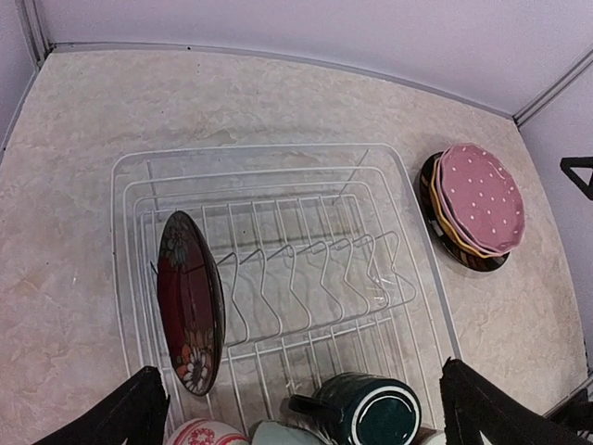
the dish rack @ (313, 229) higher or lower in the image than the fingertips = Higher.
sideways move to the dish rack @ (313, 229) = Right by 21 mm.
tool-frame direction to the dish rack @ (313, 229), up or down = Down.
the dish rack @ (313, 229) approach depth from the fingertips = 316 mm.
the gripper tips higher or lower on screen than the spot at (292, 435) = Higher.
